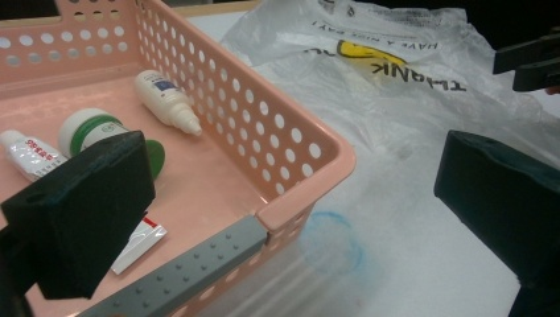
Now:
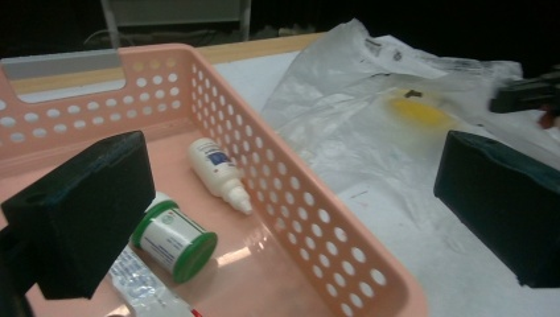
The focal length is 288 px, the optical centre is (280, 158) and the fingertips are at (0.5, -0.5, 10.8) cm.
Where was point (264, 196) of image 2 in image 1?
[214, 115]
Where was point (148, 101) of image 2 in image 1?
[90, 39]
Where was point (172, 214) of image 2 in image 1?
[113, 125]
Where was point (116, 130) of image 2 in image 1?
[57, 70]
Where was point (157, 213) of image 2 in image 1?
[96, 124]
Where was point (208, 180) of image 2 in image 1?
[155, 107]
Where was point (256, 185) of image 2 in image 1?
[206, 107]
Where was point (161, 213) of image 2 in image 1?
[101, 124]
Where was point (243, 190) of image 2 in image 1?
[192, 113]
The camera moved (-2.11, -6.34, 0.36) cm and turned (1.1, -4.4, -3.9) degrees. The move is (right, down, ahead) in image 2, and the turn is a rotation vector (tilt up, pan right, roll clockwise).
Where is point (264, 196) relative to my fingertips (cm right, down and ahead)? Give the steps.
Same point in image 1: (214, 115)
Lens distortion: small
Corrected for the turn = (214, 115) rotated by (-1.1, 4.4, 3.9) degrees = (240, 118)
Shift in y = 118 - 196 = -78 px
Pixels from centre = 118 - 158 = -40 px
Depth = (focal length * move down - pixels from centre * move ahead) / shift = (288 * (-6.34) - (-40) * 0.36) / (-78) = (-1825.92 - (-14.4)) / (-78) = -1811.52 / (-78) = 23.2 cm
Right of the camera = (x - centre x) * depth / focal length = (264 - 280) * 23.2 / 288 = -1.3 cm
Down from the camera = (y - centre y) * depth / focal length = (196 - 158) * 23.2 / 288 = 3.1 cm
Offset = (right, down, depth) - fingertips = (-1.3, 3.1, 23.2) - (0.5, -0.5, 10.8) = (-1.8, 3.6, 12.4) cm
Would the fingertips close on that exact spot? no
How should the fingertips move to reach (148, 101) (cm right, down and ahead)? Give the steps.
Same point in image 1: (90, 39)
Lens distortion: small
Corrected for the turn = (90, 39) rotated by (-1.1, 4.4, 3.9) degrees = (129, 39)
Shift in y = 39 - 101 = -62 px
Pixels from centre = 39 - 158 = -119 px
Depth = (focal length * move down - pixels from centre * move ahead) / shift = (288 * (-6.34) - (-119) * 0.36) / (-62) = (-1825.92 - (-42.84)) / (-62) = -1783.08 / (-62) = 28.8 cm
Right of the camera ≈ -13.3 cm
Down from the camera ≈ -5.9 cm
Offset = (right, down, depth) - fingertips = (-13.3, -5.9, 28.8) - (0.5, -0.5, 10.8) = (-13.8, -5.4, 18.0) cm
Would the fingertips close on that exact spot? no
